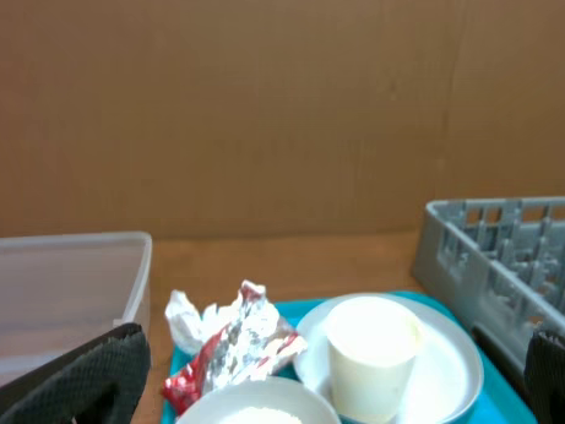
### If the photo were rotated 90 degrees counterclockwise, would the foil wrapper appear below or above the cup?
Below

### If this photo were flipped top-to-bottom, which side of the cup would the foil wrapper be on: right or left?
Left

